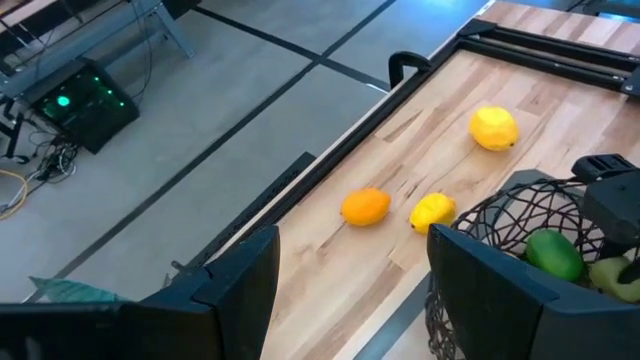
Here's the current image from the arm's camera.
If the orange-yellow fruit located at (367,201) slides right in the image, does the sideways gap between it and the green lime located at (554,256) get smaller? Yes
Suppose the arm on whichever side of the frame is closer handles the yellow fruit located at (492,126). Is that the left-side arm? No
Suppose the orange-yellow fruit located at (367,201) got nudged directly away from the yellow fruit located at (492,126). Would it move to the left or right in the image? Left
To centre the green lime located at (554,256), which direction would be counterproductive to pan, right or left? Left
